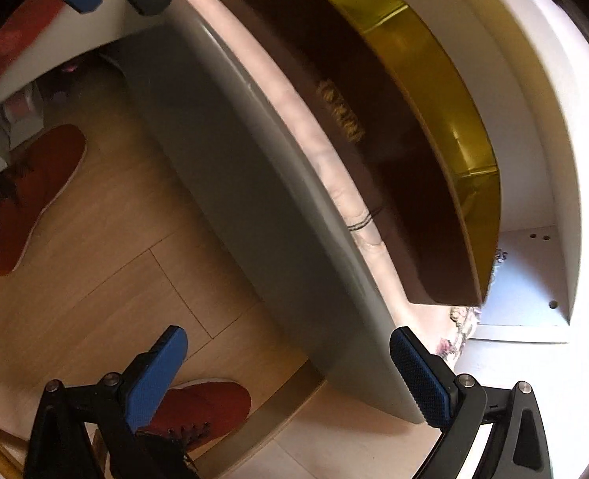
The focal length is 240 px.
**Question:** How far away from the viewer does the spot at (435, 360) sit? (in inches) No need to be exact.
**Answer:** 3 inches.

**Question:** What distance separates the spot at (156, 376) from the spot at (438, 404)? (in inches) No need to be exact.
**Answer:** 4 inches.

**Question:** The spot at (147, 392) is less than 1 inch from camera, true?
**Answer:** No.

